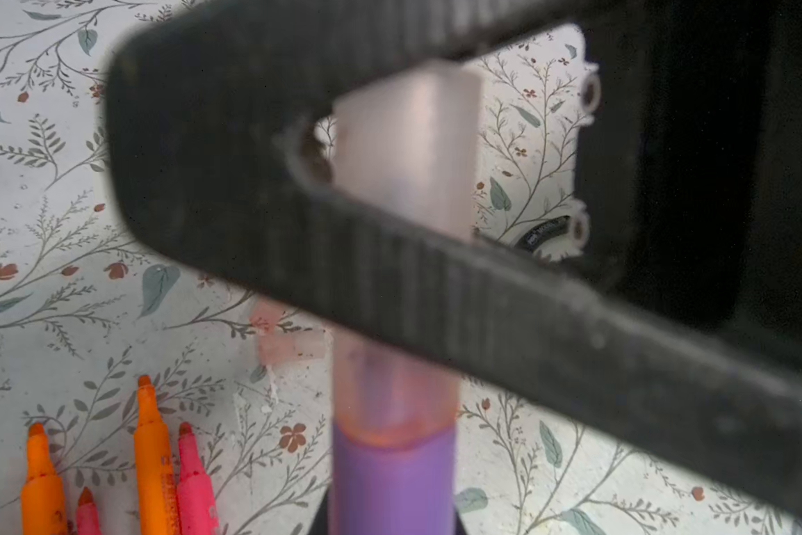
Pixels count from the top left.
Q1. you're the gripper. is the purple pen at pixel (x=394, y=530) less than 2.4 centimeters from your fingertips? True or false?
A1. false

